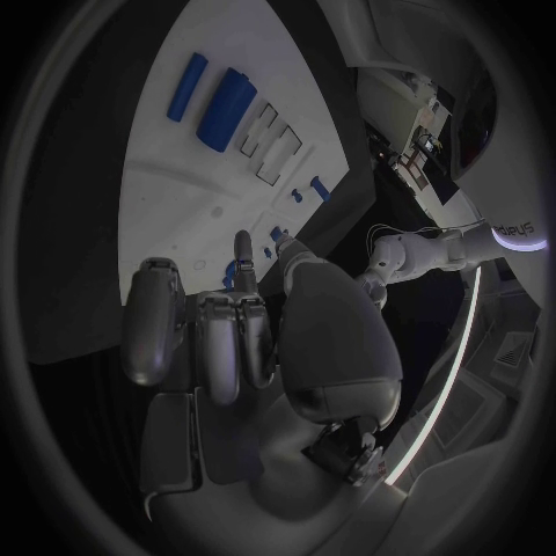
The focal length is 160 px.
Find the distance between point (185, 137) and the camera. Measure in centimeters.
About 11.4 cm.

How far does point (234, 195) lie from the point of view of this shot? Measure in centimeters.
About 20.6 cm.

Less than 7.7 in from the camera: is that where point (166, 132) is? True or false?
True.

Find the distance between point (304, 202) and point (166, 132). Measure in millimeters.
About 270 mm.

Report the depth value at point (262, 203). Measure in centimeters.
About 25.3 cm.

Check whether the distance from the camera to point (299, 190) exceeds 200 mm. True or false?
True.

